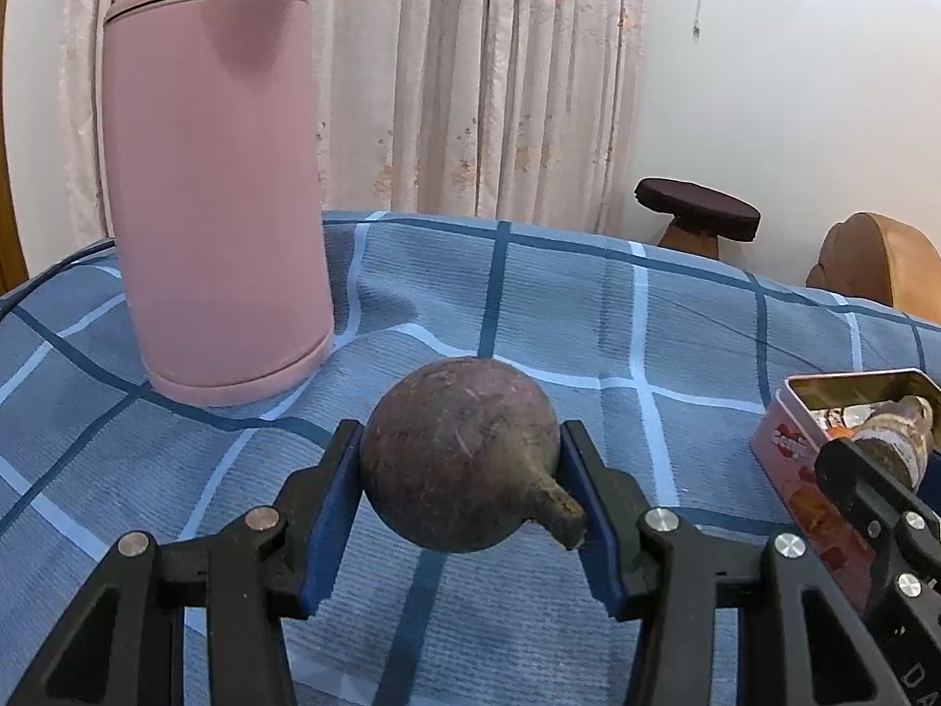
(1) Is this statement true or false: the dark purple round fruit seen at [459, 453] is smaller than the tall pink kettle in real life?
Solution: True.
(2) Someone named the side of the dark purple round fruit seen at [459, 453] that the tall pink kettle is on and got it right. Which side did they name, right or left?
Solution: Left.
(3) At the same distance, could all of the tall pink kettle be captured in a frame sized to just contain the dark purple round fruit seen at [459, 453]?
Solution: No.
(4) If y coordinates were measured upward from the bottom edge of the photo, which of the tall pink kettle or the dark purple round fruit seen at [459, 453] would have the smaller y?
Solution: The dark purple round fruit.
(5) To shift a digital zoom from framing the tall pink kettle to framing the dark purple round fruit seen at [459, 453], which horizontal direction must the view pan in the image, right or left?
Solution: Right.
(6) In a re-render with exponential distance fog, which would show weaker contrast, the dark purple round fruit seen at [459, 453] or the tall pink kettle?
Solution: The tall pink kettle.
